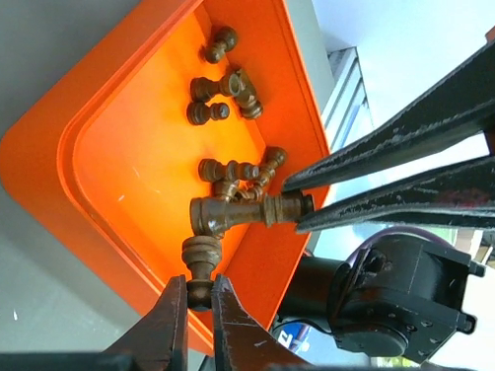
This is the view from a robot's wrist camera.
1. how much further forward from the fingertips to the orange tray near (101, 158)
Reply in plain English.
8.6 centimetres along the approach axis.
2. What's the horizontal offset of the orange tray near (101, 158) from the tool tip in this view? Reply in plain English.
It comes to 5.5 centimetres to the left.
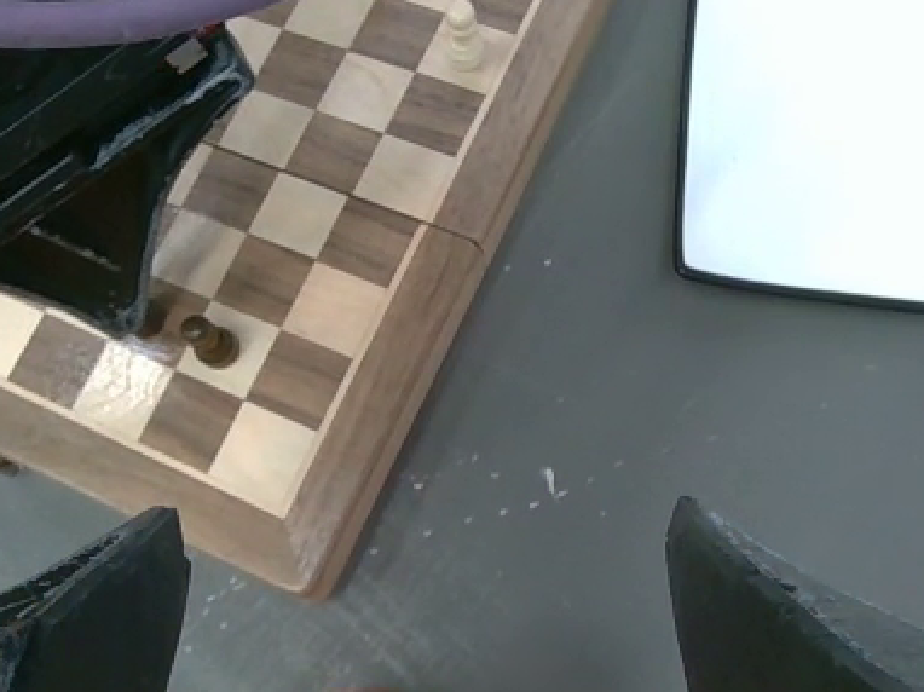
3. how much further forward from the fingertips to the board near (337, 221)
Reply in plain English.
20.5 centimetres along the approach axis.
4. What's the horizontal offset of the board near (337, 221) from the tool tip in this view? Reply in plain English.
It comes to 3.9 centimetres to the left.
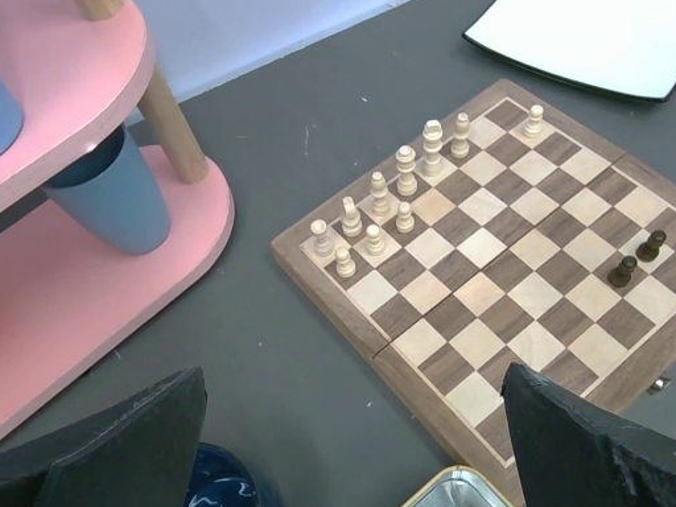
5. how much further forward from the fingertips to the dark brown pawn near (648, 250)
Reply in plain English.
20.9 centimetres along the approach axis.
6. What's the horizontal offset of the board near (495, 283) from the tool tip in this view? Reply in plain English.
It comes to 11.2 centimetres to the right.
